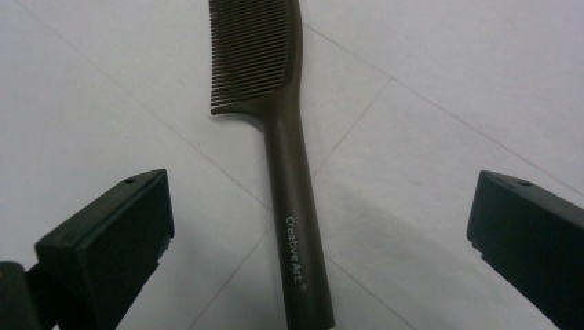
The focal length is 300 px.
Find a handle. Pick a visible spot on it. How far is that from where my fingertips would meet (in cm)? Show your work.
Where the fingertips would meet: at (315, 182), depth ≈ 11.2 cm
Handle: at (305, 282), depth ≈ 11.9 cm
Forward = object depth - fingertip depth = 11.9 - 11.2 = 0.7 cm
Right of the fingertips ≈ -0.3 cm
Down from the fingertips ≈ 4.0 cm
Straight-line distance = √(forward² + right² + down²) = √(0.7² + (-0.3)² + 4.0²) = 4.1 cm
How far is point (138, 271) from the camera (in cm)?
7.4
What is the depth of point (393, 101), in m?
0.153
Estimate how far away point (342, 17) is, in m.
0.168
